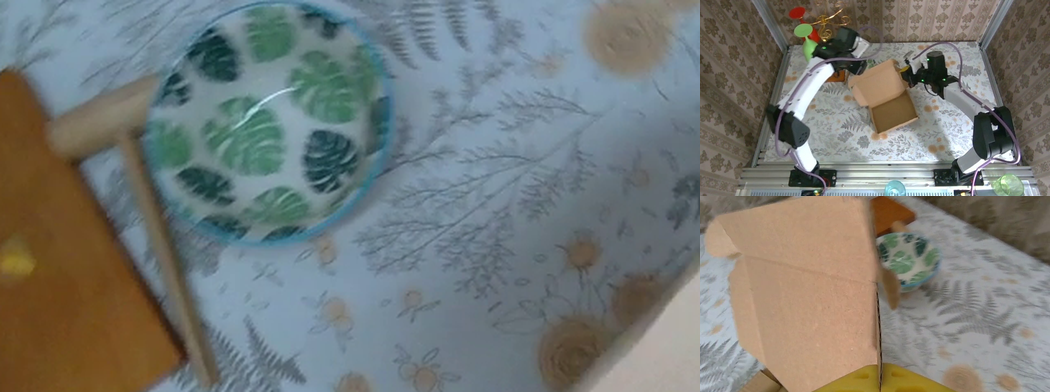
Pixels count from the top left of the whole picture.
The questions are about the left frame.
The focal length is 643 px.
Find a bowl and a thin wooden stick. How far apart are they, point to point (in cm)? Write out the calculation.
Bowl: pixel (265, 122), depth: about 35.7 cm
Thin wooden stick: pixel (168, 261), depth: about 35.4 cm
Offset in the image plane: about 9.4 cm
Depth offset = 35.7 - 35.4 = 0.3 cm
Distance = sqrt(offset in the image plane^2 + depth offset^2) = sqrt(9.4^2 + 0.3^2) = 9.4 cm
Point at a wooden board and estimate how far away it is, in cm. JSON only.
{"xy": [45, 335], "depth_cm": 35.5}
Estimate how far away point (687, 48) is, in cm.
33.4
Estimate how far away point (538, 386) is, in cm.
32.4
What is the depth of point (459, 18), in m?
0.357
